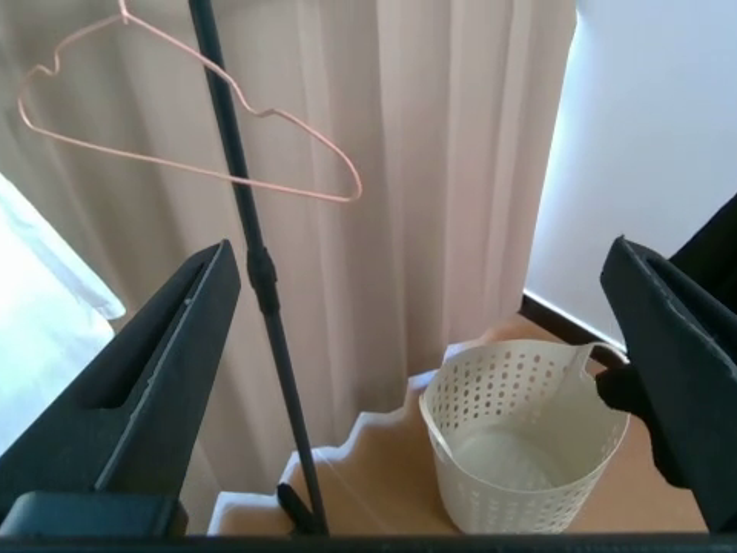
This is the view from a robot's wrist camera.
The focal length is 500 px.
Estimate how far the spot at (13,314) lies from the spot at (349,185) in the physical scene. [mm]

569 millimeters

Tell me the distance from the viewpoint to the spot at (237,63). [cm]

73.9 centimeters

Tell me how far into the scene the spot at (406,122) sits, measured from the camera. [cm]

95.7 centimeters

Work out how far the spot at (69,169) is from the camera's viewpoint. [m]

0.662 meters

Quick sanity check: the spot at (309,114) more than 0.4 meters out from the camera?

Yes

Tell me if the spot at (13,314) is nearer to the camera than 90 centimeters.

Yes

